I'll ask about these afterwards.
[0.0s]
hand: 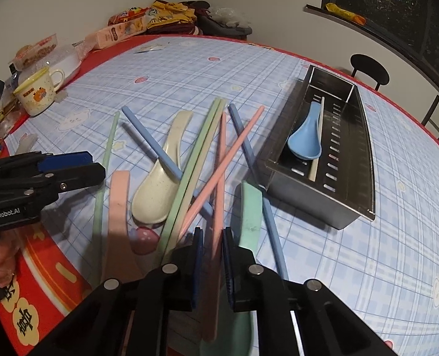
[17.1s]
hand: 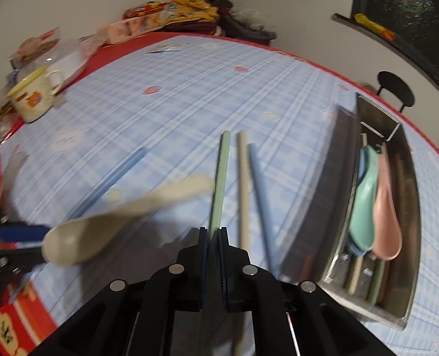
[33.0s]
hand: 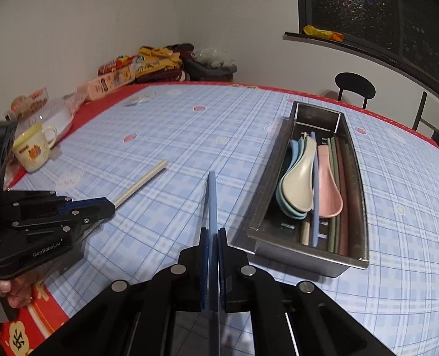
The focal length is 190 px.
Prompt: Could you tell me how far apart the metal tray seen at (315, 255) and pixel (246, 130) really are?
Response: around 24.0 centimeters

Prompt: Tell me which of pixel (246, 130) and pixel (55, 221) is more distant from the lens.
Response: pixel (246, 130)

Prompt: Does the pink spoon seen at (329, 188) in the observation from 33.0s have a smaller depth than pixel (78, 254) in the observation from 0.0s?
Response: no

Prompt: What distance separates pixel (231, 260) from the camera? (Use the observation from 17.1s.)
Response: around 8.9 centimeters

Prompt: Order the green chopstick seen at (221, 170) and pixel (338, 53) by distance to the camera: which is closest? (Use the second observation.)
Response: the green chopstick seen at (221, 170)

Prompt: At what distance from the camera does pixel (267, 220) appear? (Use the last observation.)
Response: around 17.8 centimeters

